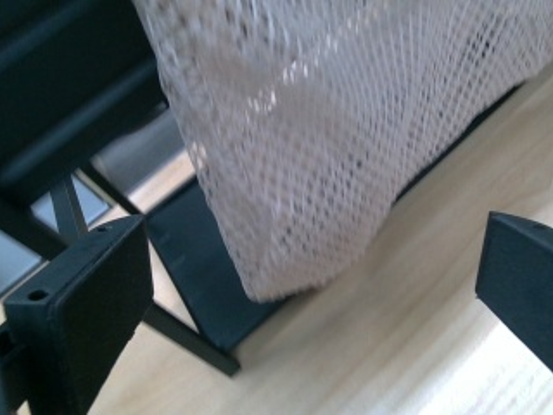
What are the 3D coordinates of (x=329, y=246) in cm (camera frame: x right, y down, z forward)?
(2.8, 2.0, 19.6)

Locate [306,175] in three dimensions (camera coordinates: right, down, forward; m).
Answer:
(0.014, -0.015, 0.171)

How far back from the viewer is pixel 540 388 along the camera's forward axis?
0.179 meters

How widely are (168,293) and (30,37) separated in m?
0.227

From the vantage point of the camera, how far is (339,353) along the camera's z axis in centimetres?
22.7

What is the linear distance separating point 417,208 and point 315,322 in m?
0.109

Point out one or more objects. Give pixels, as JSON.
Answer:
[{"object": "mesh bag", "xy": [358, 130]}]

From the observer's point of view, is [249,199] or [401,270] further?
[401,270]

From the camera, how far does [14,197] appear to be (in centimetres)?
13.8

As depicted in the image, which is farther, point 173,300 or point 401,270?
point 173,300

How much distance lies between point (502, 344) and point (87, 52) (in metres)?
0.235

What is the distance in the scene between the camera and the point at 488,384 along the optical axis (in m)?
0.188

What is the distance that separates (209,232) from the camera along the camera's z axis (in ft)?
1.057

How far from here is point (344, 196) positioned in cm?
18.8

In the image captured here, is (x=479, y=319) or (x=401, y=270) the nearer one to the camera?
(x=479, y=319)

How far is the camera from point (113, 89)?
143 millimetres

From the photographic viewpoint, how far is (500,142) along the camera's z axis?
275 mm

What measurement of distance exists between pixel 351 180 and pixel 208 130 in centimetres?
8.0
